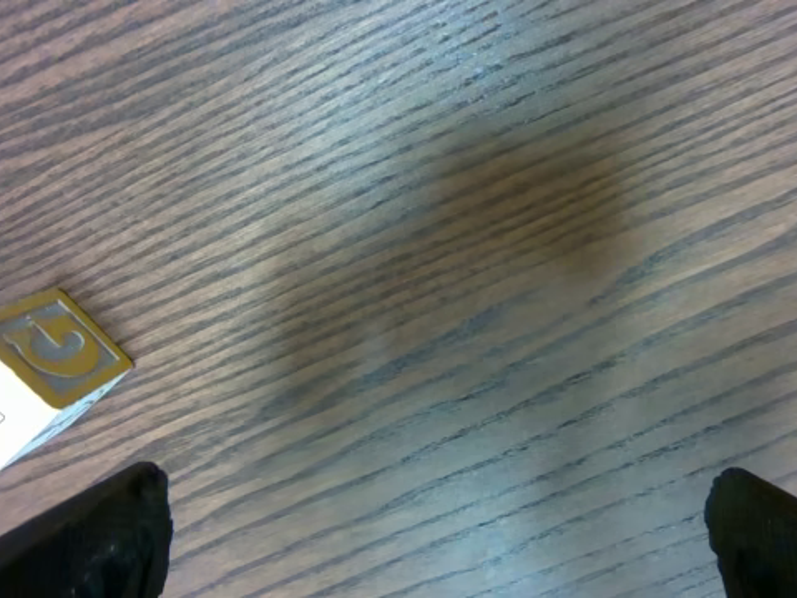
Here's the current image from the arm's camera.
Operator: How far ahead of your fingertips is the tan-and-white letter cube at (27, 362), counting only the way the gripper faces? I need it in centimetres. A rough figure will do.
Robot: 3 cm
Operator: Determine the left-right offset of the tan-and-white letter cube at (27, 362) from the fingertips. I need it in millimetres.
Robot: Left: 99 mm
